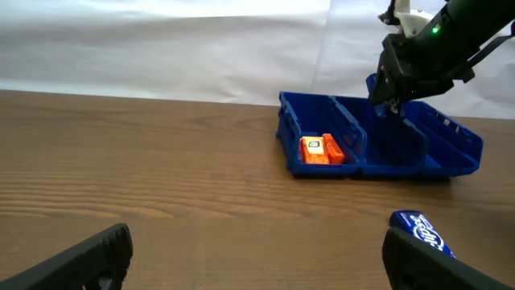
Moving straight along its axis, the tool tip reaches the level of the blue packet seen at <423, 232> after 6.4 inches.
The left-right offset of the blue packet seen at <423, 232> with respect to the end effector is 7.4 inches to the right.
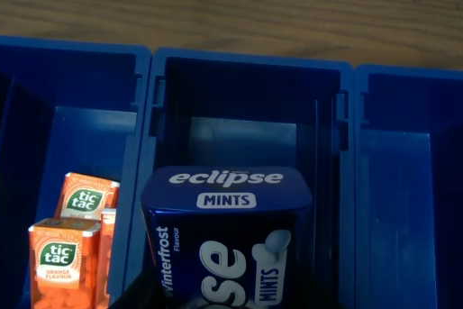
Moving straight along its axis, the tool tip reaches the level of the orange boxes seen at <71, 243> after 2.0 inches.
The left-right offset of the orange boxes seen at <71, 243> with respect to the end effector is 3.8 inches to the left.
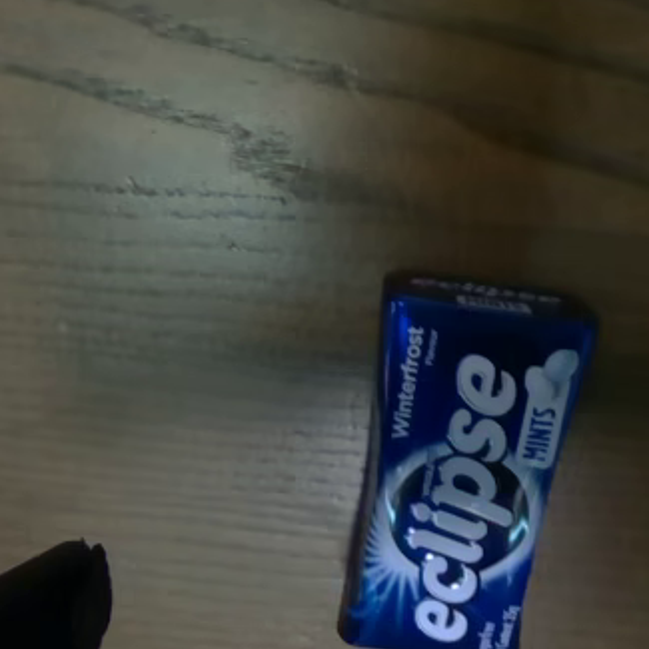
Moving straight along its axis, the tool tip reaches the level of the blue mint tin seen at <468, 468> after 0.8 inches.
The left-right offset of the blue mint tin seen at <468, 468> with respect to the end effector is 0.3 inches to the right.
